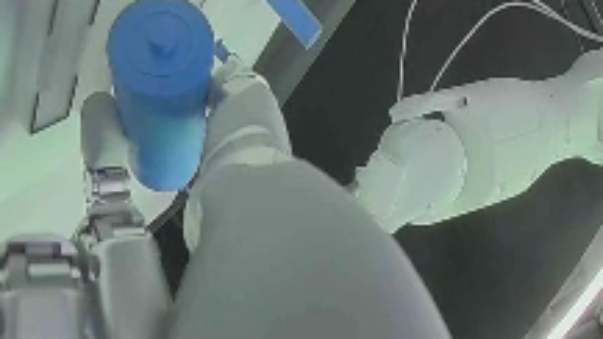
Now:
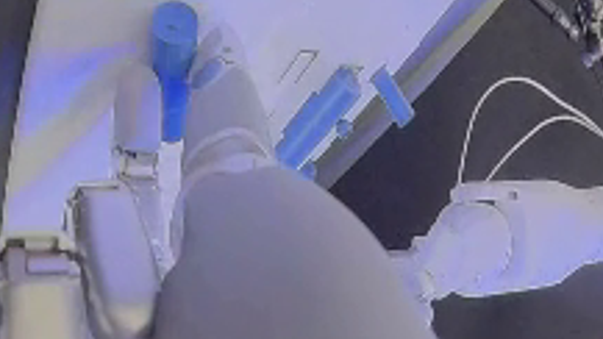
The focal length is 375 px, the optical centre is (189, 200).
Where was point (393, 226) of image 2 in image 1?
[337, 152]
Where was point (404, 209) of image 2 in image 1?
[346, 132]
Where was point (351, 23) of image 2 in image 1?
out of view
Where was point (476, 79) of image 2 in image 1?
out of view
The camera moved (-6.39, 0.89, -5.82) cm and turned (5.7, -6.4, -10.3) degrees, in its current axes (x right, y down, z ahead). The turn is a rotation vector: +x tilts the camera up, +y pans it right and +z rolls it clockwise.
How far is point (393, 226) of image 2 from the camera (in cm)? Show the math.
Same point in image 1: (337, 152)
Lens distortion: too large to triangulate
Depth: about 78.6 cm
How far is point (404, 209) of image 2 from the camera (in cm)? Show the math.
Same point in image 1: (346, 132)
Lens distortion: too large to triangulate
Depth: about 76.0 cm
